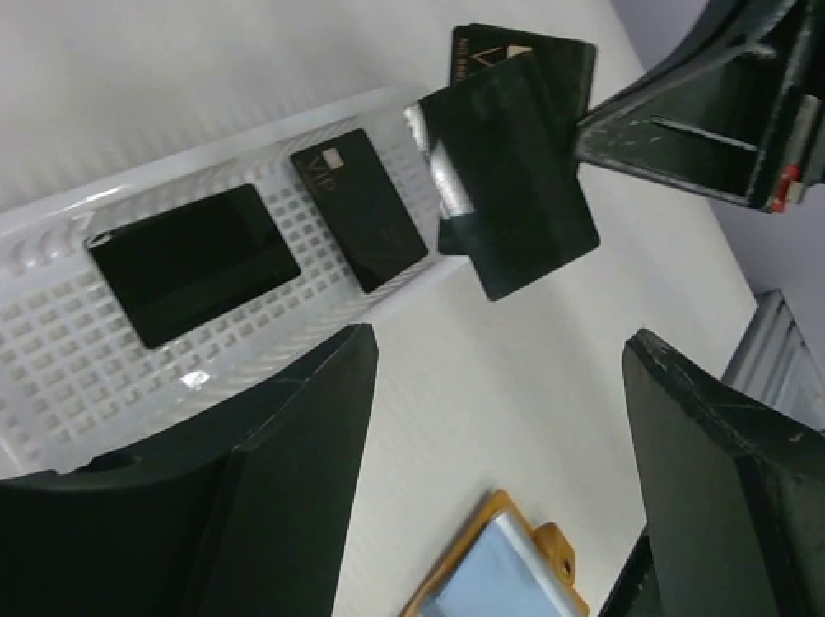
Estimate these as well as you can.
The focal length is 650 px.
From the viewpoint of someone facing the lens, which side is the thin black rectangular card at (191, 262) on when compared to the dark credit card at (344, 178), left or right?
right
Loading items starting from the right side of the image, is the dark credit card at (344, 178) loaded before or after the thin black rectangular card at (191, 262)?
before
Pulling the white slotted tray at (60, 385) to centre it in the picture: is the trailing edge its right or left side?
left
